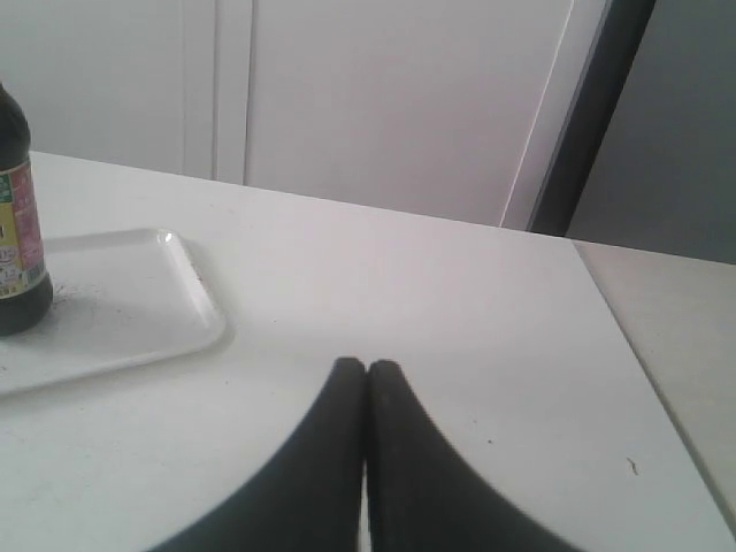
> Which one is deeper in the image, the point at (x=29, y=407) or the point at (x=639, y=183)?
point at (x=639, y=183)
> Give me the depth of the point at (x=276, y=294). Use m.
0.531
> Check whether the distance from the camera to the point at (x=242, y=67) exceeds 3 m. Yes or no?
no
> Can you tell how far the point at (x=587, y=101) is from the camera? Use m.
0.991
